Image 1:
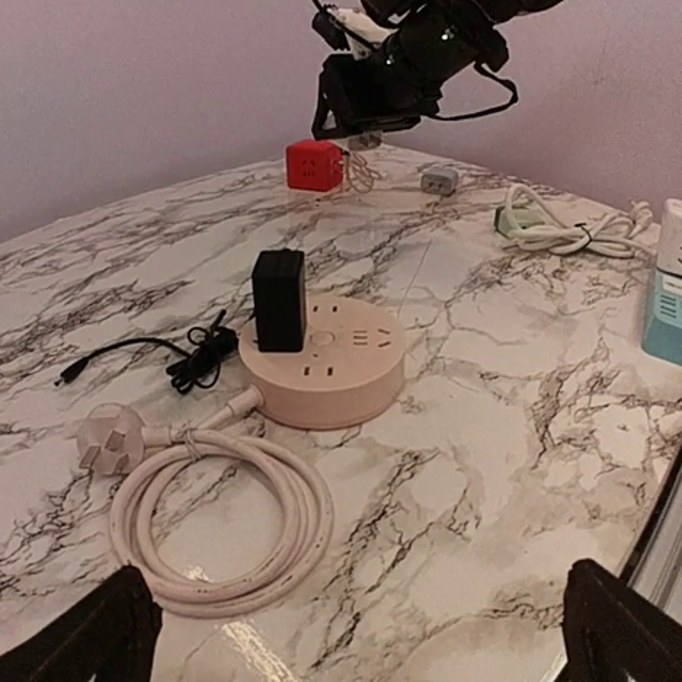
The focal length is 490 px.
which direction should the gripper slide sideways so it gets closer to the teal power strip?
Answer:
right
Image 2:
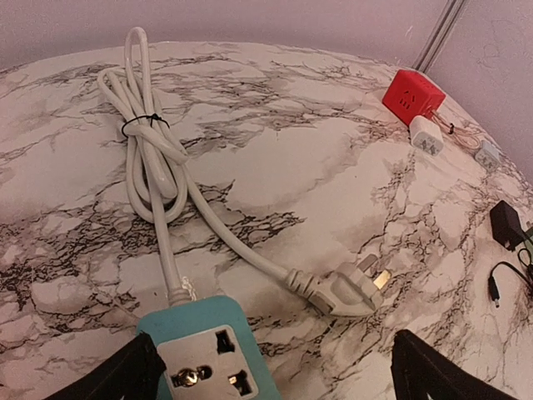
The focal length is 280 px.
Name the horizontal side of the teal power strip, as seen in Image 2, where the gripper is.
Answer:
right
